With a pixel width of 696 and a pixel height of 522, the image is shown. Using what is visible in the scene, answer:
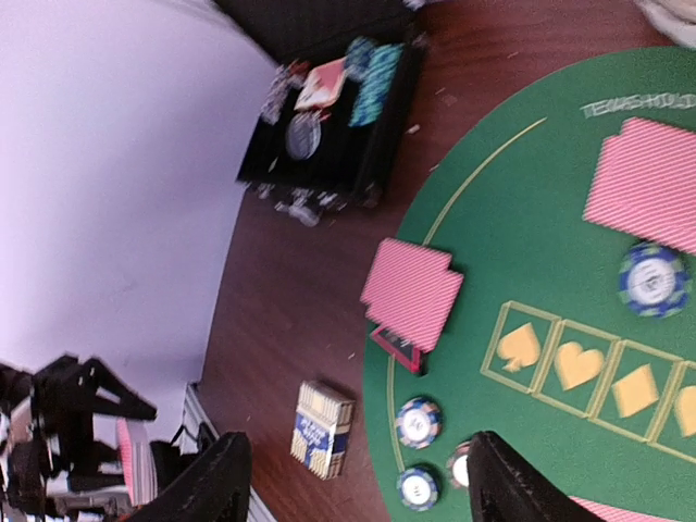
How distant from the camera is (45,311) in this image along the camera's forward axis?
1.621 ft

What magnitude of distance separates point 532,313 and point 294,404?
1.004ft

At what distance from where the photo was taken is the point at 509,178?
267 mm

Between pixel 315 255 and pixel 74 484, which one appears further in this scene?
pixel 315 255

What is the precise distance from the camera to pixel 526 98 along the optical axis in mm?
261

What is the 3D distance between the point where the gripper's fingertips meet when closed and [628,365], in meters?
0.19

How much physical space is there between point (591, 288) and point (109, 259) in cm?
68.2

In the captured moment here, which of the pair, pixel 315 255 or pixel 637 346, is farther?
pixel 315 255

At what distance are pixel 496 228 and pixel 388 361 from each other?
0.495 feet

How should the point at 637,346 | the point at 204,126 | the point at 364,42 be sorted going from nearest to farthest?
the point at 637,346, the point at 364,42, the point at 204,126

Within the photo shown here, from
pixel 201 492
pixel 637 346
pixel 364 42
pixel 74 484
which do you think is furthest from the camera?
pixel 364 42

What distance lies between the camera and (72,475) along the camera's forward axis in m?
0.20

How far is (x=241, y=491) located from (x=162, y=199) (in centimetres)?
60.9

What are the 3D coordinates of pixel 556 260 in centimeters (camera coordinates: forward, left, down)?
(23.1, -14.1, 0.1)

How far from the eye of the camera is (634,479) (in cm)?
15.6

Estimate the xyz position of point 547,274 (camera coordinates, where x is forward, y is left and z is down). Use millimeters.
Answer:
(234, -136, 11)

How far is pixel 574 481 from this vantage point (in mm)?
185

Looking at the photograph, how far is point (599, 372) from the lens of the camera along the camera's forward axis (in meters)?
0.19

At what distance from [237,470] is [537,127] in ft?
0.95

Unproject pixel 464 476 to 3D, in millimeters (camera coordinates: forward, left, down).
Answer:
(236, -84, 164)

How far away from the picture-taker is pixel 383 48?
349 mm

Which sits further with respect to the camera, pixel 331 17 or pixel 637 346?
pixel 331 17

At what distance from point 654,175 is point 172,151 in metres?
0.66

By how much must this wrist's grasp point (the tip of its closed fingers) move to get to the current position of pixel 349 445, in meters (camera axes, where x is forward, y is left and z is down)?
(0.253, 0.005, 0.137)

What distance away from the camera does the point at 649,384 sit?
0.547 feet

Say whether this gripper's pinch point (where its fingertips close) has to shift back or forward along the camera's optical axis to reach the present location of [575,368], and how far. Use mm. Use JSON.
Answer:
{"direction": "forward", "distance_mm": 114}

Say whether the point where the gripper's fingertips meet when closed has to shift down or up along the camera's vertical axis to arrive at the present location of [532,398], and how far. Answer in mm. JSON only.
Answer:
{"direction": "down", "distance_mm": 43}
